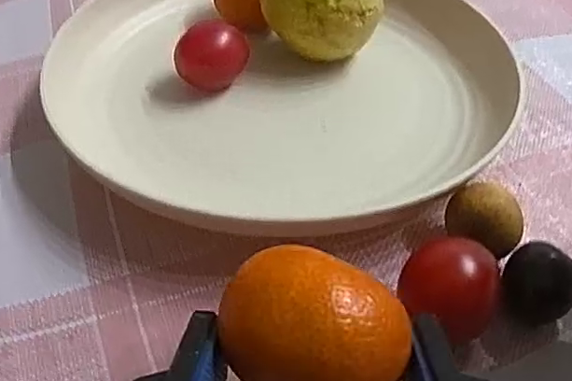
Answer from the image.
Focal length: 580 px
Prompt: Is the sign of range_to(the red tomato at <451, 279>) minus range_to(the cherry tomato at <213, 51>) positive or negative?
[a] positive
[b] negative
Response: b

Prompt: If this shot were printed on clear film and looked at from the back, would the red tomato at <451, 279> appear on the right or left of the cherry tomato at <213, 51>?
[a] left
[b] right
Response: a

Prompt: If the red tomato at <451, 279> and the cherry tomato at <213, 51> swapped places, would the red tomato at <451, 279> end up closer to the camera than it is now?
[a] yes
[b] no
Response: b

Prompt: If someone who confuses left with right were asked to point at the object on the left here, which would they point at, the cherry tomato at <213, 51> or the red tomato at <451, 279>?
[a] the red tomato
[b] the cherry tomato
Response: a

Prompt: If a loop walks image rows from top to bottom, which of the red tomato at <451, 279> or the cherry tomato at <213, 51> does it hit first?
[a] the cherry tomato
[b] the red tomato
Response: a

